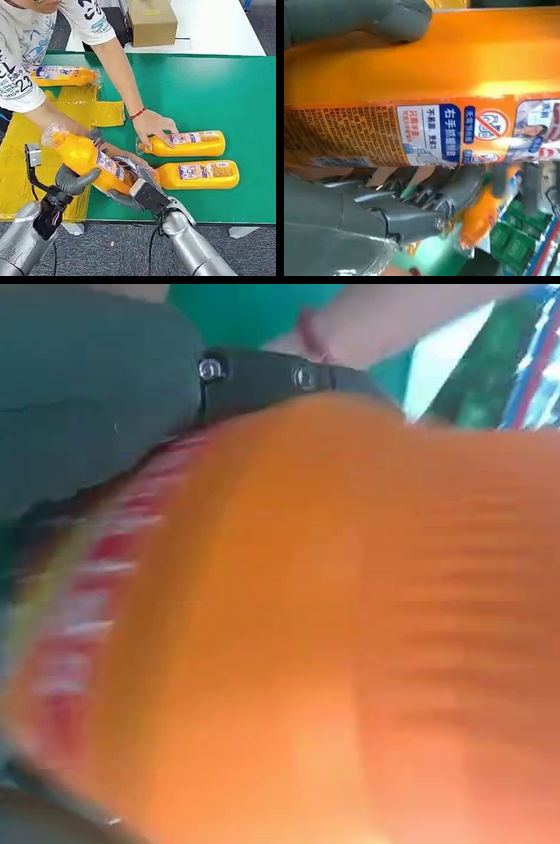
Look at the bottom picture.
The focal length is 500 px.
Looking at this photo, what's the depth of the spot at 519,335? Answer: 7.4 feet.
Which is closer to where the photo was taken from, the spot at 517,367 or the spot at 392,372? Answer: The spot at 392,372.
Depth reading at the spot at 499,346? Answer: 7.5 feet.
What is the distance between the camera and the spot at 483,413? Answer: 8.4 feet.
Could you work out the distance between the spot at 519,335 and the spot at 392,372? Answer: 6.1 feet.
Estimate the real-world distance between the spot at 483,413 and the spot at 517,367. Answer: 0.9 feet.
